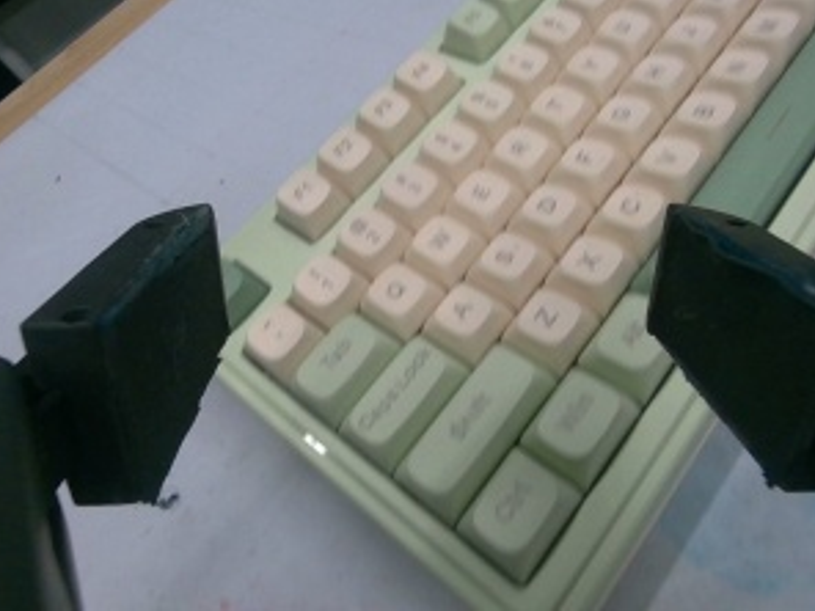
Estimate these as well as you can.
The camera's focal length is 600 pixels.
[request] For a two-finger grasp, how wide is the Ctrl key at [519, 513]?
[reply] around 1.7 cm
